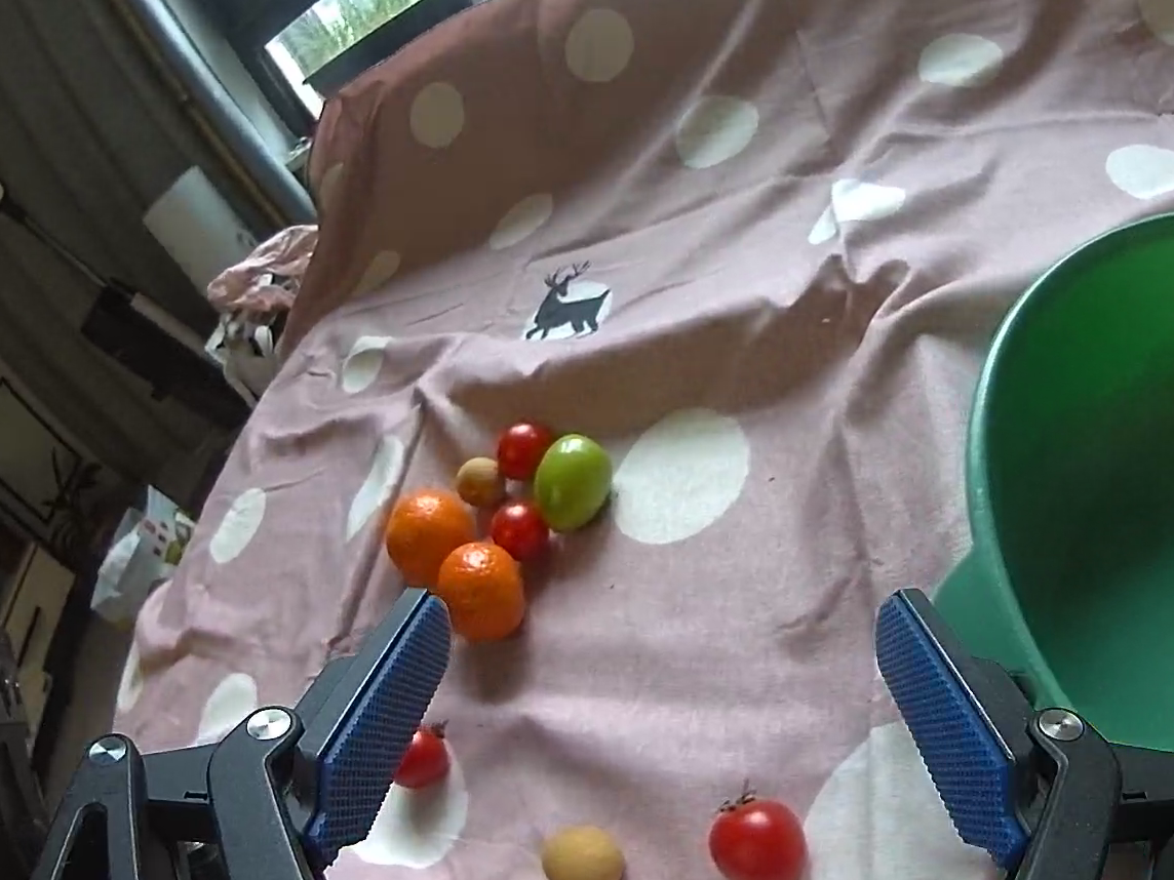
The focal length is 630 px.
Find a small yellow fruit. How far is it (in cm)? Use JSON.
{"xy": [584, 862], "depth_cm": 16.5}
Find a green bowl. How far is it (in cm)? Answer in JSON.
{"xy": [1142, 556], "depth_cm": 16.8}
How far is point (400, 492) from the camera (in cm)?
33.1
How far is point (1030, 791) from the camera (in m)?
0.062
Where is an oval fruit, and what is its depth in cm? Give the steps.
Pixel: (573, 478)
Opposite edges: (541, 512), (603, 450)
Size in the image = sqrt((603 - 541)**2 + (512 - 450)**2) = 88 px
True size ~ 4.0 cm
Depth = focal length * true size / size in the image = 630 * 4.0 / 88 = 28.6 cm
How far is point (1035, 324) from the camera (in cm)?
16.6
